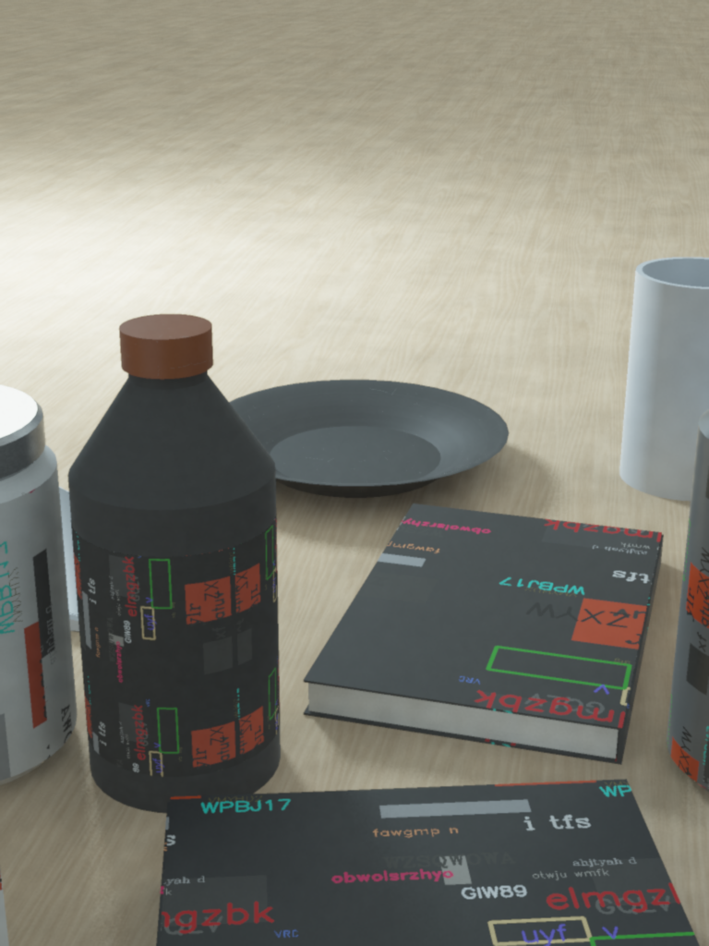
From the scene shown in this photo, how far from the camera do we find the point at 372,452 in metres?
0.796

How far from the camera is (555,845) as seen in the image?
1.394 feet

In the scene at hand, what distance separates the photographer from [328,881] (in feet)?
1.342

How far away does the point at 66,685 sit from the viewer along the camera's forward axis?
1.685 ft

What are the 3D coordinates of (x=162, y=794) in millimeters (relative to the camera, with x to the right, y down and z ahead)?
(-66, 110, 486)

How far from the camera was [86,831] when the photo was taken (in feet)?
1.570

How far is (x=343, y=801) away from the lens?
1.461 ft

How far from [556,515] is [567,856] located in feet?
1.056

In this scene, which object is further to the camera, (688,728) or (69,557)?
(69,557)

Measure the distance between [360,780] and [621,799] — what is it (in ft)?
0.335

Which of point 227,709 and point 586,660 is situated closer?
point 227,709

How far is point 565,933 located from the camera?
0.389m

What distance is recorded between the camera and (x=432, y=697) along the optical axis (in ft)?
1.741

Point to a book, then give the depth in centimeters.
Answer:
(496, 633), 57.7 centimeters

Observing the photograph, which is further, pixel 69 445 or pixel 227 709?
pixel 69 445

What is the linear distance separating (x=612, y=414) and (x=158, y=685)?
18.43 inches

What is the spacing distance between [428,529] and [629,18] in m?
3.360

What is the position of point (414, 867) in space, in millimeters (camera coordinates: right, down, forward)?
(17, 115, 415)
